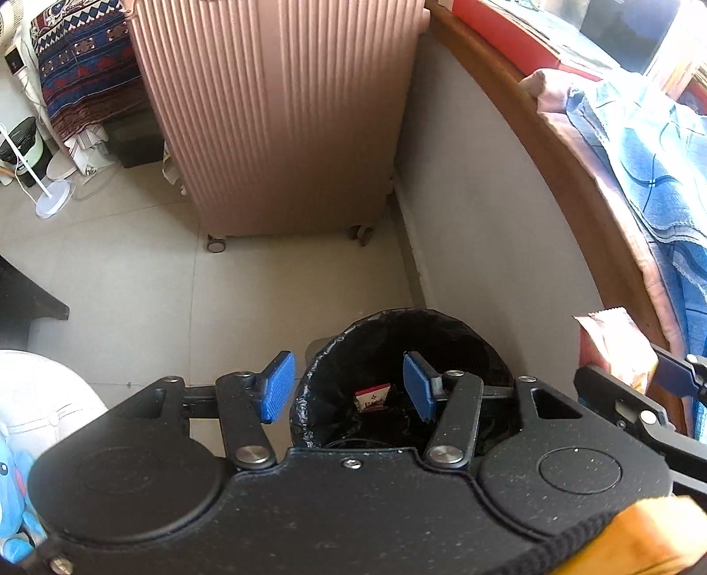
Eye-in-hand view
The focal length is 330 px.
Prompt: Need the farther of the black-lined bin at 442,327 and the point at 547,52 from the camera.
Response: the black-lined bin at 442,327

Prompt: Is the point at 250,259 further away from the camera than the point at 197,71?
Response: yes

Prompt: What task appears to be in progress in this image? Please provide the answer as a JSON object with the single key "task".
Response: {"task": "putting small pieces of litter into a bin"}

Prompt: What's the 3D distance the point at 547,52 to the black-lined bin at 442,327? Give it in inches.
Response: 15.1 inches

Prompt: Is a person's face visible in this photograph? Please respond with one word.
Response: No

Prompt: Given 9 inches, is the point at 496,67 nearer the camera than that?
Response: no

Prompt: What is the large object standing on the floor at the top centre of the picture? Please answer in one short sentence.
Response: It is a pink, ribbed suitcase on wheels.

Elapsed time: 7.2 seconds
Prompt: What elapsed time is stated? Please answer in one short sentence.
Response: The stated elapsed time is 7.2 seconds.

